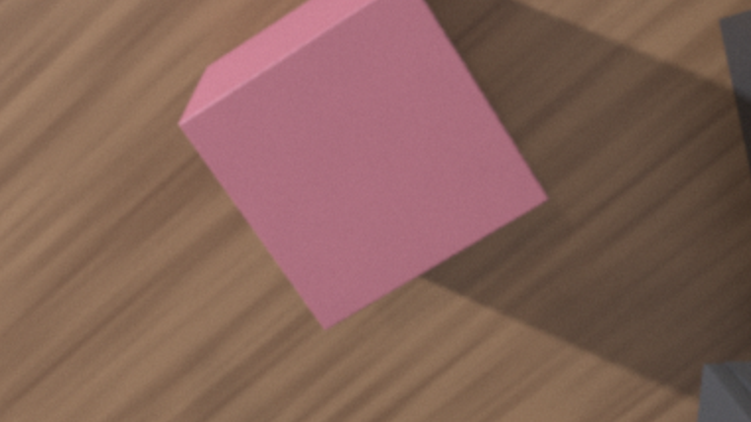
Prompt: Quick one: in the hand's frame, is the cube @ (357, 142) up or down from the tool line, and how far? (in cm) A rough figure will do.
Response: up 1

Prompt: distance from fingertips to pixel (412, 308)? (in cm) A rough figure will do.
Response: 13

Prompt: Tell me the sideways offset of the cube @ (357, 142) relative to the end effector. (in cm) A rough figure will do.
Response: right 2

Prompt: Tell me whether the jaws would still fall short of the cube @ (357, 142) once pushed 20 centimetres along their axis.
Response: no

